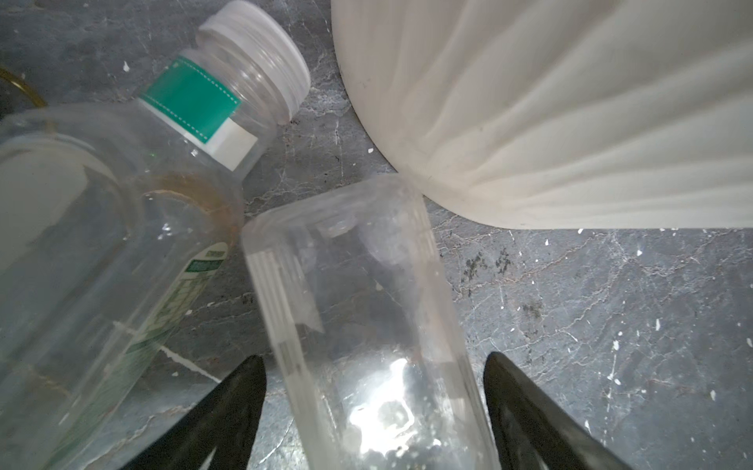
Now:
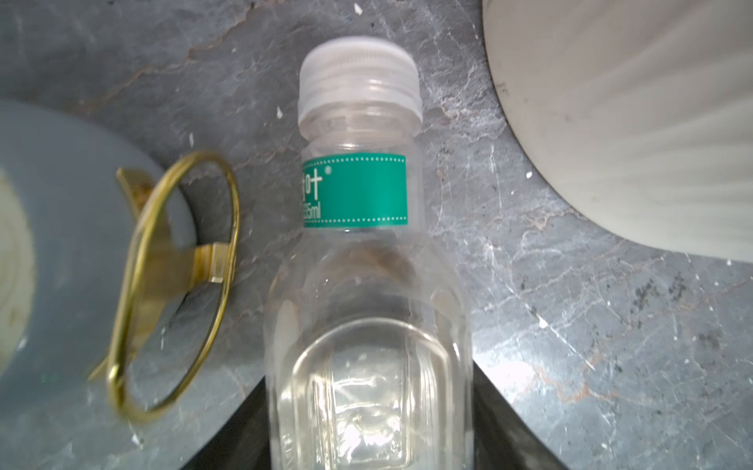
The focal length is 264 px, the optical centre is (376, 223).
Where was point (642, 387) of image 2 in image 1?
[472, 353]
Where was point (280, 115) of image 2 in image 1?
[127, 69]
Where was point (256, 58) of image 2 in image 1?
[109, 15]
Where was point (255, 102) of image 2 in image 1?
[101, 54]
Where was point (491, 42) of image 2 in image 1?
[334, 33]
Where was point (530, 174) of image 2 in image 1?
[371, 150]
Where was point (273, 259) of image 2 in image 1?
hidden
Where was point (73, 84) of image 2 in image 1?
out of view
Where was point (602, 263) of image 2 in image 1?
[436, 234]
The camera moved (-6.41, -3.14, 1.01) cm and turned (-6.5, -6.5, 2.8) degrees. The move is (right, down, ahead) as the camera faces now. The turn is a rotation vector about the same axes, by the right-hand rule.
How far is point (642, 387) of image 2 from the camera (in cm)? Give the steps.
In image 1: (472, 353)
Lens distortion: small, but non-square pixels can throw off triangulation
Estimated depth ~ 13.5 cm
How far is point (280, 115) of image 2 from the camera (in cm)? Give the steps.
In image 1: (127, 69)
Lens distortion: small, but non-square pixels can throw off triangulation
Estimated depth ~ 11.9 cm
